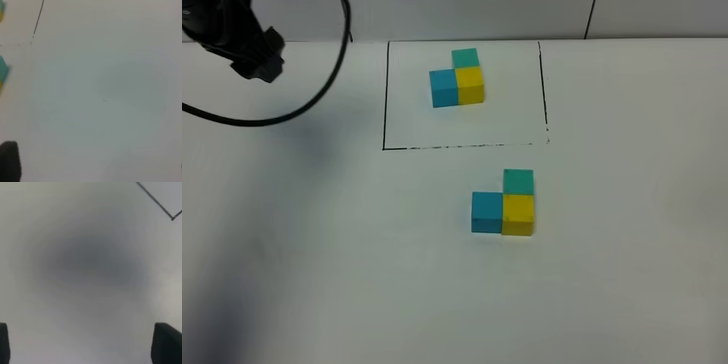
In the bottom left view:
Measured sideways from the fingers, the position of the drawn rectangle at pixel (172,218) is 147 mm right.
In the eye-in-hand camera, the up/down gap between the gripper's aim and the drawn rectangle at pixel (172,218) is 34 mm up.
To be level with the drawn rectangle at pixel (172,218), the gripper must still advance 208 mm.
